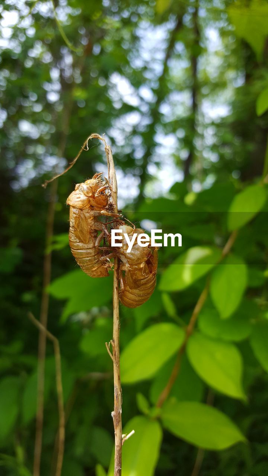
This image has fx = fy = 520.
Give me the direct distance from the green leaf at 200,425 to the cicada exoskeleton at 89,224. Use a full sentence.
The distance from the green leaf at 200,425 to the cicada exoskeleton at 89,224 is 13.2 cm.
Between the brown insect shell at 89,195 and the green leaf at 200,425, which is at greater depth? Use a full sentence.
Comparing how far the brown insect shell at 89,195 and the green leaf at 200,425 are from the camera, the farther is the green leaf.
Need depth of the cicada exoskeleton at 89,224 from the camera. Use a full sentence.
The cicada exoskeleton at 89,224 has a depth from the camera of 14.0 cm.
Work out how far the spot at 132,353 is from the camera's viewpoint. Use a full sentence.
From the lens, the spot at 132,353 is about 24.5 cm away.
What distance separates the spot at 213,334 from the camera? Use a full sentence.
The distance from the camera to the spot at 213,334 is 24.8 cm.
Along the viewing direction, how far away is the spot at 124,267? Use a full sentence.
The spot at 124,267 has a depth from the camera of 13.4 cm.
